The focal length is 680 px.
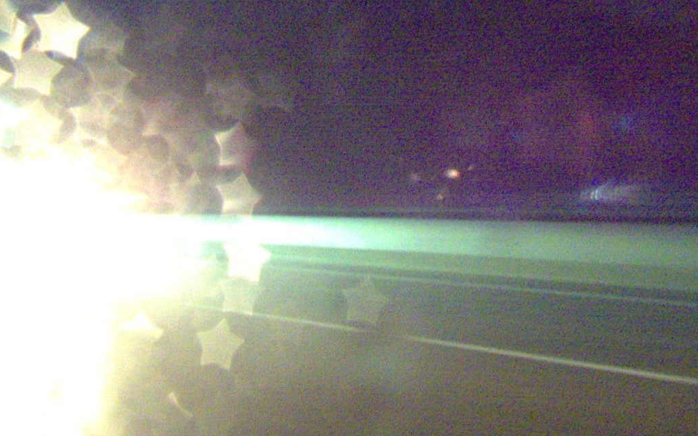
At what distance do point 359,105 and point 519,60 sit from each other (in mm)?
13976

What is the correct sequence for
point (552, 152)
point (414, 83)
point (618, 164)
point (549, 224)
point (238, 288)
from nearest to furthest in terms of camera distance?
point (238, 288)
point (549, 224)
point (618, 164)
point (552, 152)
point (414, 83)

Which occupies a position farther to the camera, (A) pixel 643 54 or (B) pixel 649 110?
(A) pixel 643 54

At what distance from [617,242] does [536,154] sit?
32.1 meters

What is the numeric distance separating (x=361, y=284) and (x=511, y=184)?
31090 mm

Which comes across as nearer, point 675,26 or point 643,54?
point 643,54

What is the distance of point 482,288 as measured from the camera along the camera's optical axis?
33.2ft

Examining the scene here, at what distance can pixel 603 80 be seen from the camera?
130 feet

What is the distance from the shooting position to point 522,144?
4247cm

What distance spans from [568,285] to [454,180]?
32362 mm

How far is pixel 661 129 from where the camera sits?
134ft

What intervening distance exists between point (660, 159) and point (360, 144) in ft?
66.6

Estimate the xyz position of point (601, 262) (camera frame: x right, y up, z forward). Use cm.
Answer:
(385, -65, 1101)

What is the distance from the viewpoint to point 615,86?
39.6 meters

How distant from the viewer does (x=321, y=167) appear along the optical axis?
52.8 m

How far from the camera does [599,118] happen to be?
133ft

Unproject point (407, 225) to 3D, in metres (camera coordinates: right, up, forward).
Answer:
(1.08, -0.14, 13.03)

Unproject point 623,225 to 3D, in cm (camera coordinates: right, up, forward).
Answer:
(413, -10, 1090)

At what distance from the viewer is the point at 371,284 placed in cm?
1094

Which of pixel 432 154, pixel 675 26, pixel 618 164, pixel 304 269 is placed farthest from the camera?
pixel 675 26

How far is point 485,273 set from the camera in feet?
39.2

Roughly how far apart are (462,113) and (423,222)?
3497 cm
